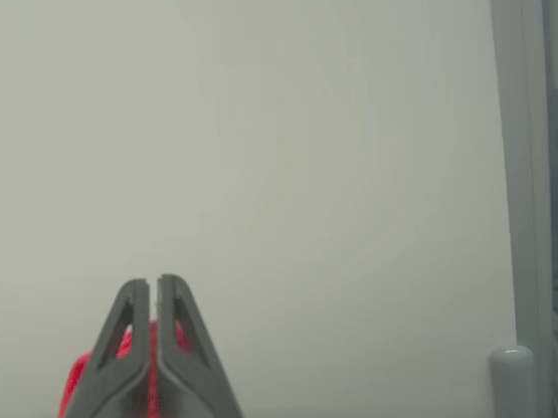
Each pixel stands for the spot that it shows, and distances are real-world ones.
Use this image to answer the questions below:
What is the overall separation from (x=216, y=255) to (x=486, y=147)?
0.837 feet

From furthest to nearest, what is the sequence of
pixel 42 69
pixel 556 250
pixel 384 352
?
1. pixel 384 352
2. pixel 556 250
3. pixel 42 69

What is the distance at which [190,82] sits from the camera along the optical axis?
1.428 ft

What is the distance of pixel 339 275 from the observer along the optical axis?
52.6cm

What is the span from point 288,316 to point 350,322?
0.064 meters

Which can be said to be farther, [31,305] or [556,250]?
[31,305]

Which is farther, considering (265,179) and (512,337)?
(512,337)

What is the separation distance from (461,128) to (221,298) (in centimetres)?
28.2

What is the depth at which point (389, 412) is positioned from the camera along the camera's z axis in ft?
2.023

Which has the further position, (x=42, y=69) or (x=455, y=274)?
(x=455, y=274)

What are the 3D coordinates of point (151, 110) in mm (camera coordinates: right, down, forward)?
(-116, -92, 449)

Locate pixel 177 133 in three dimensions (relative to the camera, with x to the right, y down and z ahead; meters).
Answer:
(-0.093, -0.071, 0.459)

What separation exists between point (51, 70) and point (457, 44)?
1.088 ft

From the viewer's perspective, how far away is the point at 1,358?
2.125 ft

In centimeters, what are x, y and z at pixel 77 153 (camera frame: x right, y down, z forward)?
(-19.9, -5.8, 47.4)

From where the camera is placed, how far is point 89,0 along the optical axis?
1.320ft

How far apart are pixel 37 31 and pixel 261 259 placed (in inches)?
12.06

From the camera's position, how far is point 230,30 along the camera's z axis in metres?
0.413

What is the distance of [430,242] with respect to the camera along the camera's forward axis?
500 mm

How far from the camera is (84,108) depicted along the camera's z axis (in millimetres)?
451

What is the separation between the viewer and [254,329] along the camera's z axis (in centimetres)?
57.3

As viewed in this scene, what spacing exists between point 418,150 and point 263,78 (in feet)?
0.460

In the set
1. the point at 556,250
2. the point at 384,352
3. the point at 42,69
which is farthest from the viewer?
the point at 384,352
